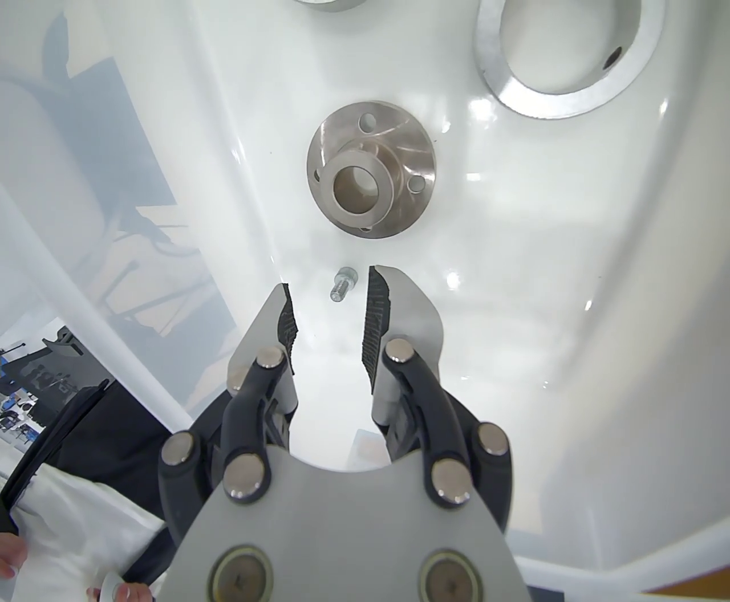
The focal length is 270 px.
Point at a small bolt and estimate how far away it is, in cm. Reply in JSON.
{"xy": [342, 284], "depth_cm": 15.3}
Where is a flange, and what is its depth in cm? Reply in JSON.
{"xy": [369, 170], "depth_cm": 9.7}
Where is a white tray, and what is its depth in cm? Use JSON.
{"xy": [628, 296], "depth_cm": 11.6}
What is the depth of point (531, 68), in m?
0.081
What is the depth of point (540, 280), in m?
0.126
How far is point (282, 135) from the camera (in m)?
0.123
